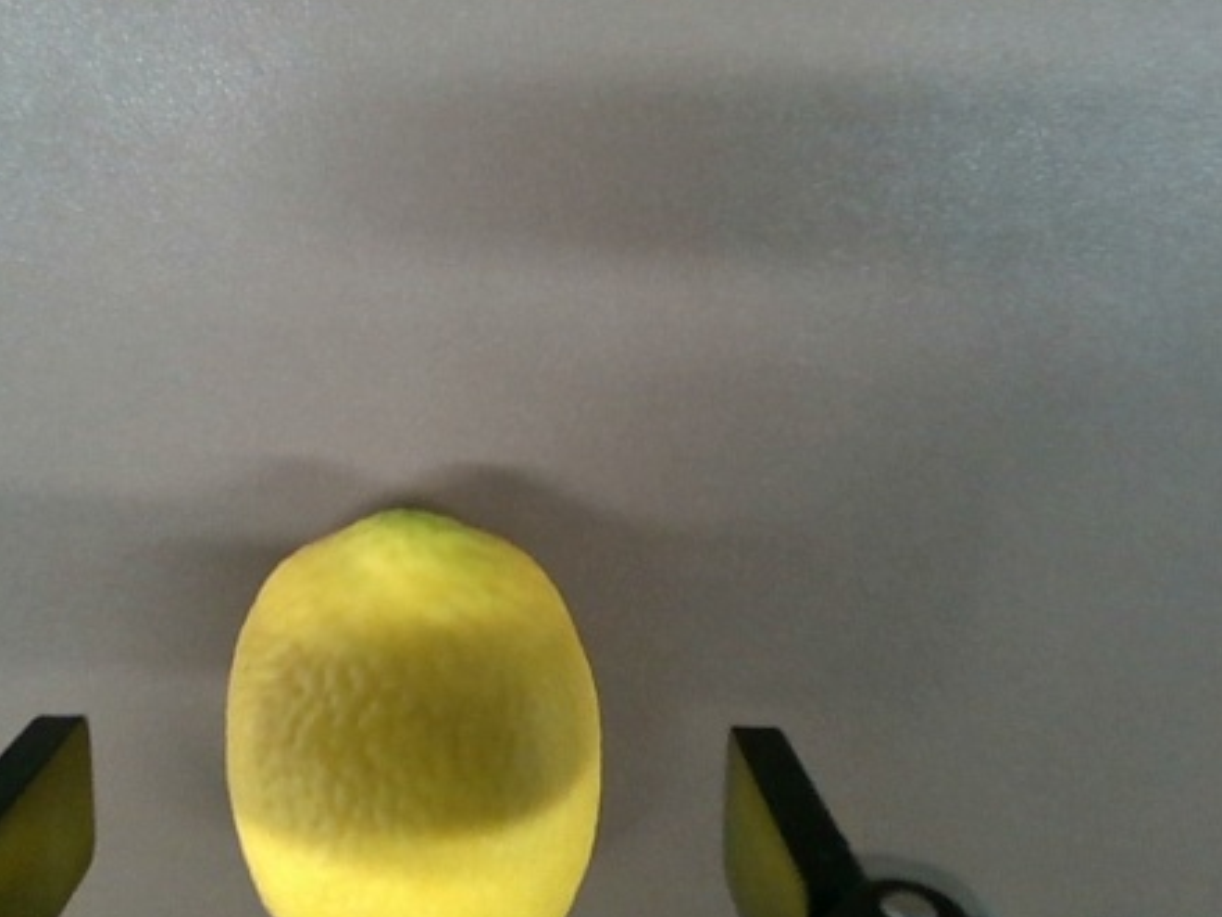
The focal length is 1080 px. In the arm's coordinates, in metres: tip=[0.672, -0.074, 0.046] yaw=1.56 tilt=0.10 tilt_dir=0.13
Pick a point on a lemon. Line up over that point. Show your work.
Lemon: at (415, 751)
Where the gripper would land: (410, 777)
Offset right in the image: about 0.001 m
Offset up in the image: about 0.007 m
Image right, in the arm's axes = (cos(yaw), sin(yaw)) = (cos(1.56), sin(1.56)) = (0.011, 1.000)
Image up, in the arm's axes = (-sin(yaw), cos(yaw)) = (-1.000, 0.011)
Move = offset right * image right + offset up * image up = 0.001 * (0.011, 1.000) + 0.007 * (-1.000, 0.011) = (-0.007, 0.001) m
New position = tip + move = (0.672, -0.074) + (-0.007, 0.001) = (0.665, -0.073) m
Length of the move = sqrt((-0.007)^2 + 0.001^2) = 0.007 m
Lined up before the move (within 0.02 m)? 0.007 < 0.02, so yes
